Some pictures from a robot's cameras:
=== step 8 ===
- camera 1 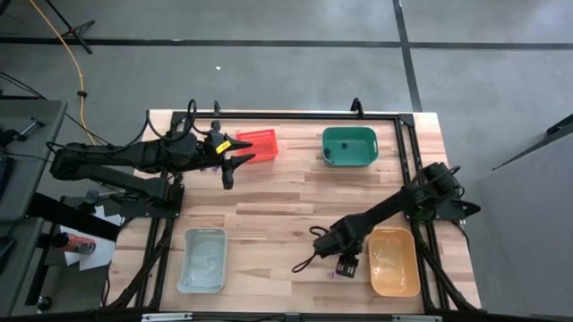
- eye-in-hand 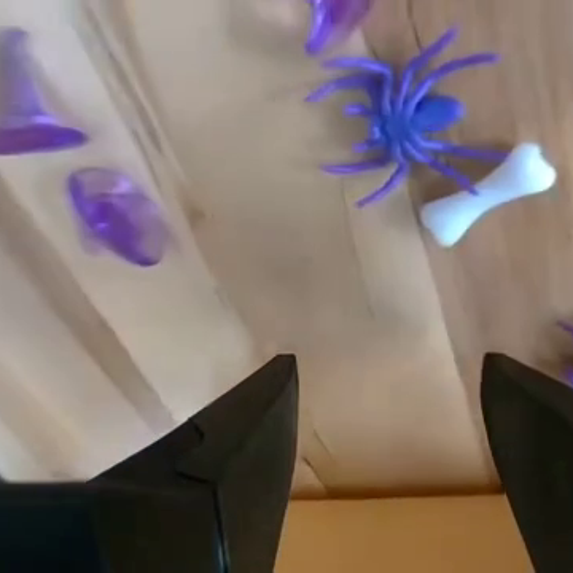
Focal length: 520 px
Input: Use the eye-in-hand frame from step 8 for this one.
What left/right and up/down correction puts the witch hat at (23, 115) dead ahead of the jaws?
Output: 3.1 inches left, then 2.0 inches up
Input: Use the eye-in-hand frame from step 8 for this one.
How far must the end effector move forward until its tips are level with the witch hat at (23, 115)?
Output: about 0.6 inches
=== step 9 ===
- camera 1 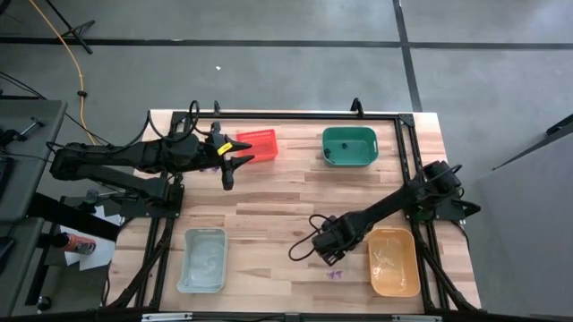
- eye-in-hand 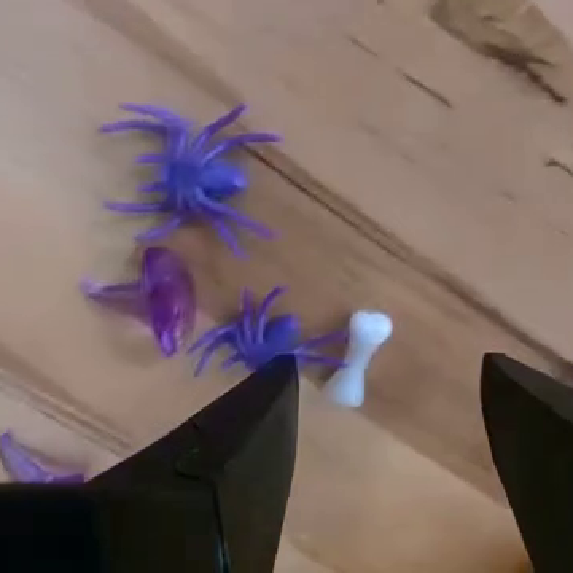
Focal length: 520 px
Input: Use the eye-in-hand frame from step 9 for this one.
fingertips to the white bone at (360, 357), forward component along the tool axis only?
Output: about 0.3 inches
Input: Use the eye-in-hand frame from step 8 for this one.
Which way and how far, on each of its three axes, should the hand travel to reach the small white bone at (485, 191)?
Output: 0.6 inches right, then 1.5 inches up, then 0.1 inches forward
